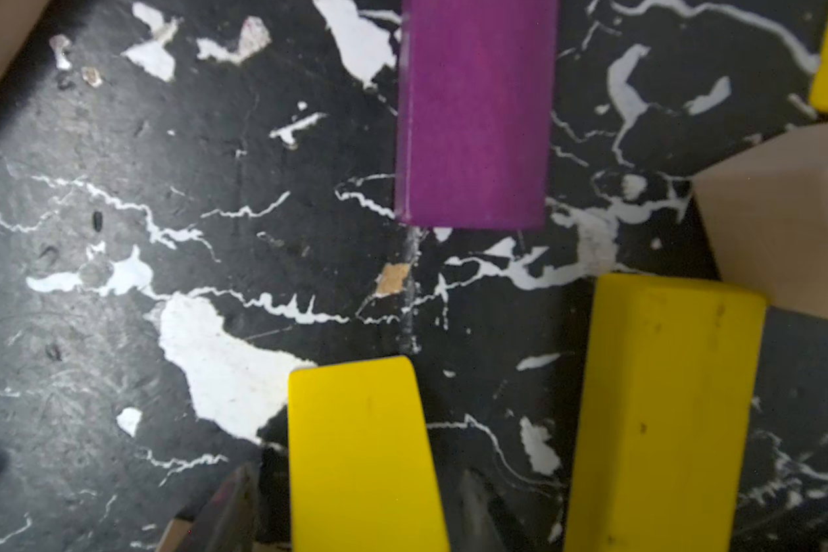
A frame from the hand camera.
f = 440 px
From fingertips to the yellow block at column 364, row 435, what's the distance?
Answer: 1.7cm
